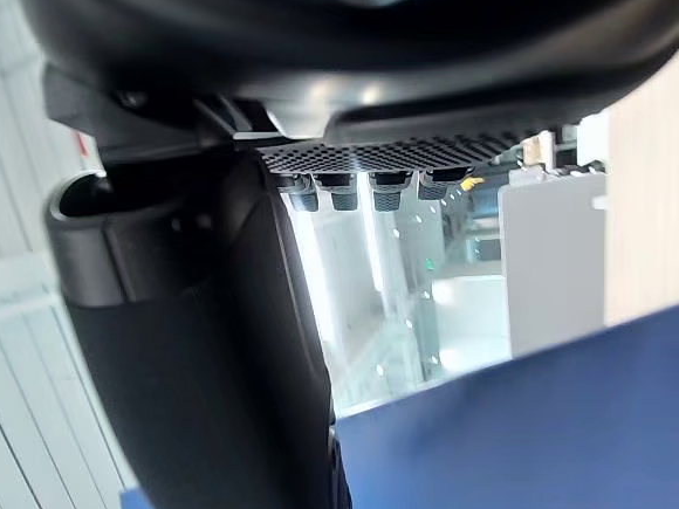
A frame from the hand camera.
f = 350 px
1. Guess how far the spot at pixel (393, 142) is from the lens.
About 6.8 centimeters.
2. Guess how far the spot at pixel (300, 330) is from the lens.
About 6.9 centimeters.
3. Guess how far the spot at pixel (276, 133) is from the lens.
About 6.8 centimeters.
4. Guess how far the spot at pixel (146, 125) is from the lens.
About 4.9 centimeters.
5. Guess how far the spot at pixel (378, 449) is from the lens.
About 18.3 centimeters.
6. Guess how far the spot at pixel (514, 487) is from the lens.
About 15.6 centimeters.
